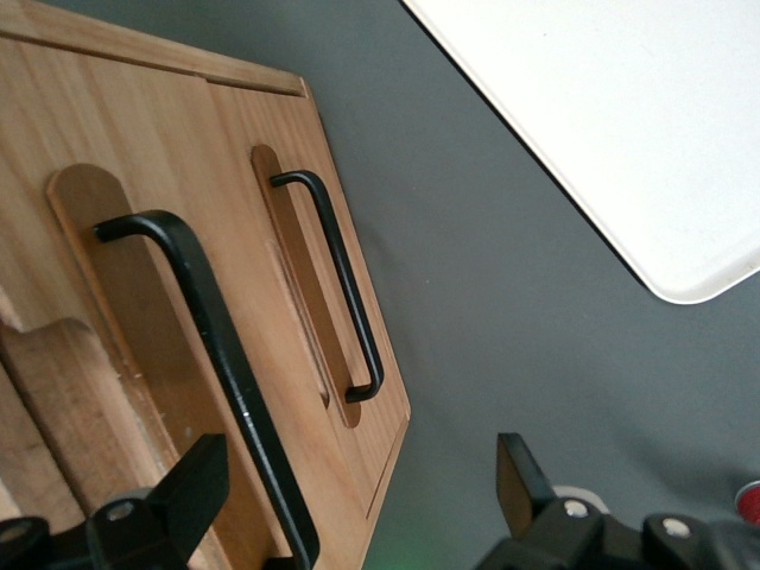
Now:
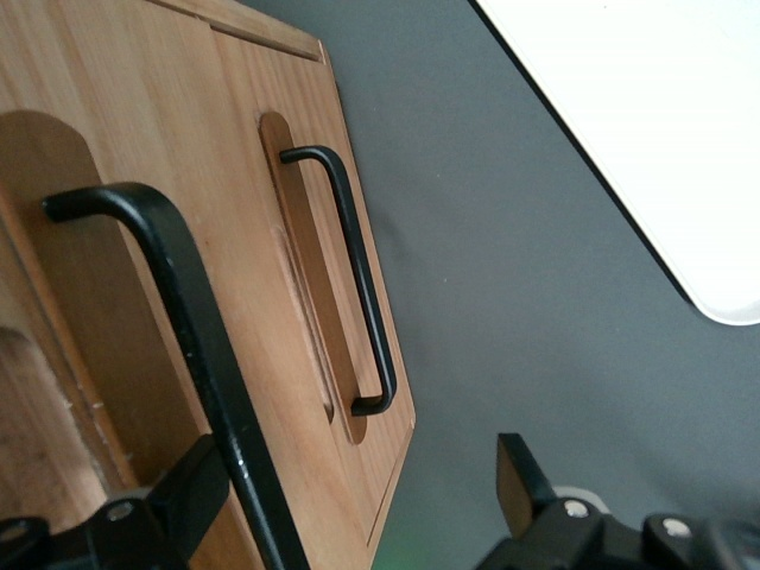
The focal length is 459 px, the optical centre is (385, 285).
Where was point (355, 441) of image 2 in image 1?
[350, 425]
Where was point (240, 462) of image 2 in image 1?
[246, 414]
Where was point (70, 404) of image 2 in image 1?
[119, 375]
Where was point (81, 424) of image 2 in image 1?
[127, 390]
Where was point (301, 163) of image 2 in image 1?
[288, 185]
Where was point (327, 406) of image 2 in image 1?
[323, 394]
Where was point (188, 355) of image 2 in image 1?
[203, 334]
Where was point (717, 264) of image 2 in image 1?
[666, 251]
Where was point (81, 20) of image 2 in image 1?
[111, 92]
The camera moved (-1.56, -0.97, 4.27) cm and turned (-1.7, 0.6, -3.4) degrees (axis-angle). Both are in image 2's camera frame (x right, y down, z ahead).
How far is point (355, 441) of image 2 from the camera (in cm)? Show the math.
Same point in image 1: (350, 425)
Lens distortion: small
With the camera's turn undone = (350, 425) rotated by (1.7, -0.6, 3.4) degrees = (338, 408)
Disparity in y = 408 − 441 = -33 px
Pixels from centre = 408 − 285 = 123 px
Depth = (focal length × move down − pixels from centre × move ahead) ÷ disparity = (459 × (-0.97) − 123 × 4.27) ÷ (-33) = (-445.23 − 525.21) ÷ (-33) = -970.44 ÷ (-33) = 29.4 cm
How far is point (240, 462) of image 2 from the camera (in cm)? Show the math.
Same point in image 1: (246, 414)
Lens distortion: small
With the camera's turn undone = (246, 414) rotated by (1.7, -0.6, 3.4) degrees = (235, 391)
Disparity in y = 391 − 462 = -71 px
Pixels from centre = 391 − 285 = 106 px
Depth = (focal length × move down − pixels from centre × move ahead) ÷ disparity = (459 × (-0.97) − 106 × 4.27) ÷ (-71) = (-445.23 − 452.62) ÷ (-71) = -897.85 ÷ (-71) = 12.6 cm
